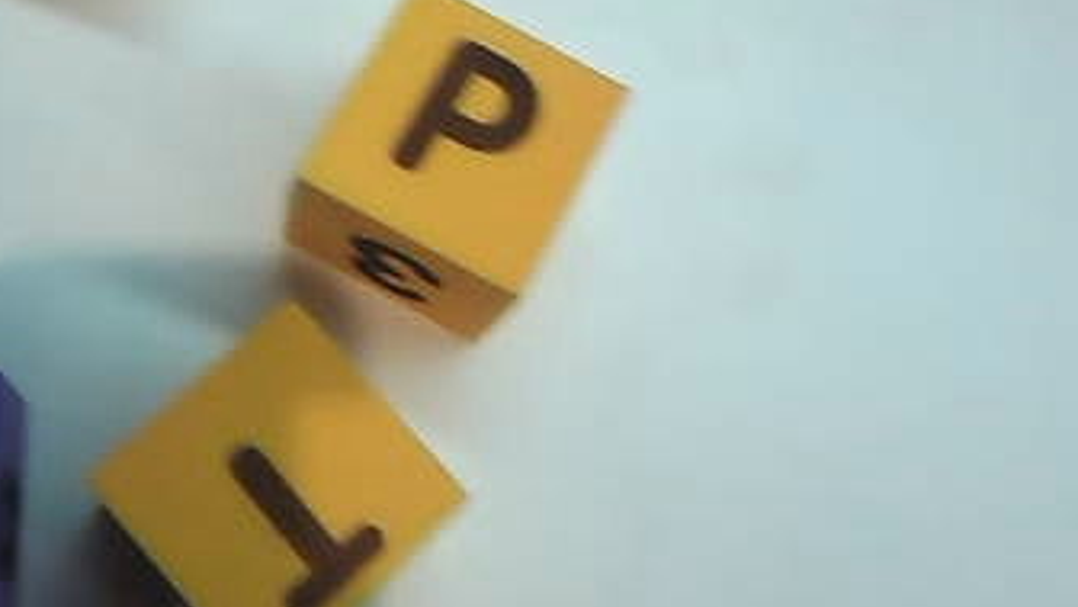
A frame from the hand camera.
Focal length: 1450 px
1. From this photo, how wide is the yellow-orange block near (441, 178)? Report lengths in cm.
Around 4.8 cm
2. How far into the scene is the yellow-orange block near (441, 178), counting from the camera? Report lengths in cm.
Around 28.4 cm
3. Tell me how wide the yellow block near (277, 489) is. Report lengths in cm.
Around 4.9 cm
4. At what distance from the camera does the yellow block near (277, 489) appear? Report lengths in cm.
Around 26.3 cm
